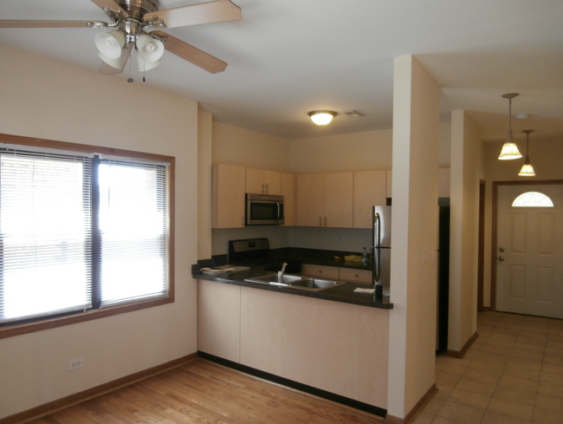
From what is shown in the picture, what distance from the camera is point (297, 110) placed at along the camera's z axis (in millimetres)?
4191

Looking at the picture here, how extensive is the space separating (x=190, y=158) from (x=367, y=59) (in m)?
2.03

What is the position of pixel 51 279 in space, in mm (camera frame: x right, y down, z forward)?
(-1778, 522, 2912)

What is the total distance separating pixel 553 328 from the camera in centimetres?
526

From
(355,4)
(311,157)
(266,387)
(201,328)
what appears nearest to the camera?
(355,4)

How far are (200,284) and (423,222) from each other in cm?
234

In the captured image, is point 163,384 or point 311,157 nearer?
point 163,384

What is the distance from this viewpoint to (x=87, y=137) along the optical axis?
3.09 meters

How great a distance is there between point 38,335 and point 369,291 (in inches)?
101

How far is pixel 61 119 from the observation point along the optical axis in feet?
9.61

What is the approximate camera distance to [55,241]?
9.63ft

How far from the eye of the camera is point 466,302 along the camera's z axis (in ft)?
14.4

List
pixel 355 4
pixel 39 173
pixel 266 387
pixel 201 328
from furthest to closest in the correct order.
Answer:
pixel 201 328 > pixel 266 387 > pixel 39 173 > pixel 355 4

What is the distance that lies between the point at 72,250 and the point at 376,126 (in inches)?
147

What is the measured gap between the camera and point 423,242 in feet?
9.96

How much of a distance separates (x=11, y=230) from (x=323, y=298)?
93.8 inches

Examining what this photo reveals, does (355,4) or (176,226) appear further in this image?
(176,226)

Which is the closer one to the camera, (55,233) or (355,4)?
(355,4)

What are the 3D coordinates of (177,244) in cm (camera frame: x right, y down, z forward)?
(-105, 33, 380)

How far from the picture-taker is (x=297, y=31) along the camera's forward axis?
92.7 inches

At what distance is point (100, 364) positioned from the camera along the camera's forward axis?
3188mm

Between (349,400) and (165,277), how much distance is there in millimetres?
2040

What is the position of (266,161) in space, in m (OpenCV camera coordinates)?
(-0.22, -0.73, 5.48)
